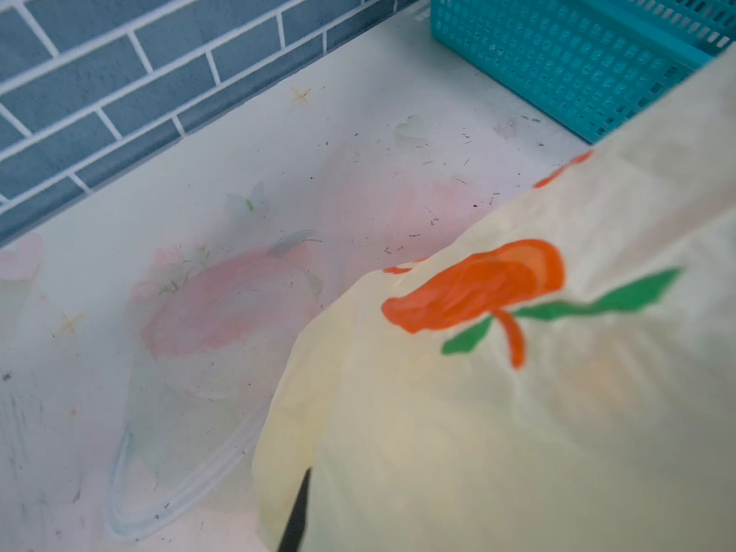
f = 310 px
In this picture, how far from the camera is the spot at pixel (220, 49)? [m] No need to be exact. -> about 0.33 meters
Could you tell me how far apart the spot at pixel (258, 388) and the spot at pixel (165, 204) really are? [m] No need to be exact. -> about 0.21 meters
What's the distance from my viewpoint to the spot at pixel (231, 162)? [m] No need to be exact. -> about 0.33 meters
